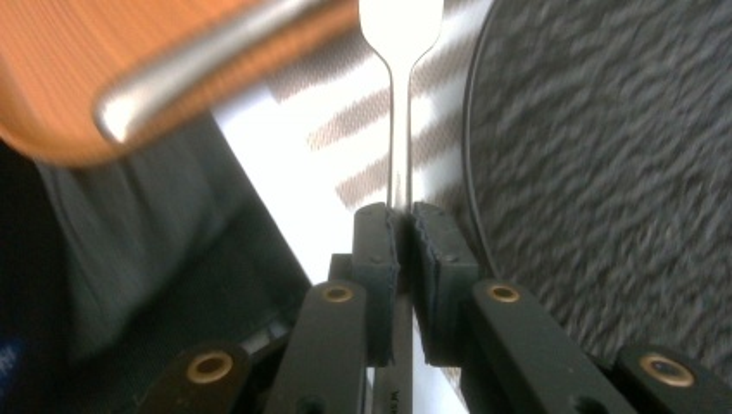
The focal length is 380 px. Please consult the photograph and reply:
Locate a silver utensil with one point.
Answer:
(399, 130)

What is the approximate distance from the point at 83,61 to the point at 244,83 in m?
0.061

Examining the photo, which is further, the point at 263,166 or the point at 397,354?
the point at 263,166

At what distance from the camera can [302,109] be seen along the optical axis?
14.0cm

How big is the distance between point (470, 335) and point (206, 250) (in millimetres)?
248

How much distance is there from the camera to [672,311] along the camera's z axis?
5.01 inches

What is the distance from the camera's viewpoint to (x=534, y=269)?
0.121 metres

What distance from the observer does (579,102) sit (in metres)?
0.132

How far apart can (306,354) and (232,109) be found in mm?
111

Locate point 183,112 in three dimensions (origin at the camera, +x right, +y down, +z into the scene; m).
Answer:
(-0.064, -0.033, 0.131)

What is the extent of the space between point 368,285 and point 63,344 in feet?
0.837

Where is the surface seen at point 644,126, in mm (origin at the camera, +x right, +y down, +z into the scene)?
(101, -29, 134)

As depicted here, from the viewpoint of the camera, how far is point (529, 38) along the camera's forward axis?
126 mm

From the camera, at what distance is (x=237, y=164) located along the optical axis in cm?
14.0

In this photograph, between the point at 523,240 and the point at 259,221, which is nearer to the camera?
the point at 523,240

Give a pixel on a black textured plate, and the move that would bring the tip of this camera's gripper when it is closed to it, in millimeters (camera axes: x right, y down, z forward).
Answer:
(622, 130), offset (83, -34, 21)

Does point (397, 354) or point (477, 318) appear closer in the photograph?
point (477, 318)

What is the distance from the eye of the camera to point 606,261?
0.418 feet

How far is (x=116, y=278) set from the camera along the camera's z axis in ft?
0.785
